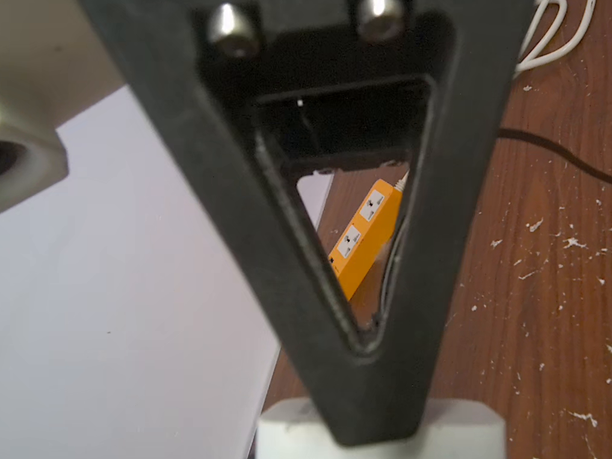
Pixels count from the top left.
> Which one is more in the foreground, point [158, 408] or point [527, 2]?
point [527, 2]
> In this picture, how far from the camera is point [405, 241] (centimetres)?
about 6.0 cm
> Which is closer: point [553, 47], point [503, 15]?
point [503, 15]
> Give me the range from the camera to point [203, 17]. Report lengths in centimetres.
about 5.5 cm
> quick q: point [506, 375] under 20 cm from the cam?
no
